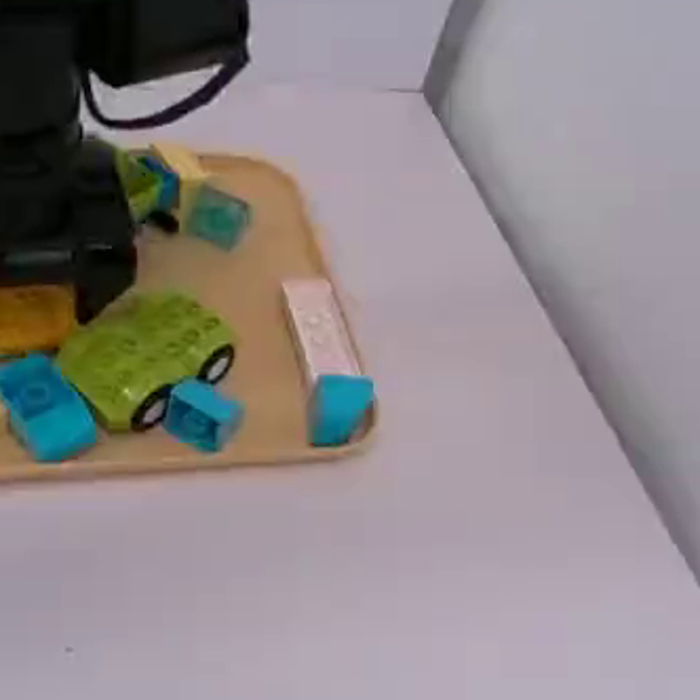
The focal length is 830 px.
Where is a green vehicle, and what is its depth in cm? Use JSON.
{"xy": [154, 342], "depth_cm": 45.3}
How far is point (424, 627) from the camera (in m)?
0.41
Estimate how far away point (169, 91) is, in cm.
66.5
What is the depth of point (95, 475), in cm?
41.9
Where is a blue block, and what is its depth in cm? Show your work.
Location: (51, 418)
Opposite edges: (12, 423), (73, 390)
Size in pixels = √((73 - 12)² + (423 - 390)²) = 69 px
Actual size ≈ 3.4 cm
Distance = focal length · actual size / size in pixels = 830 · 3.4 / 69 = 40.9 cm
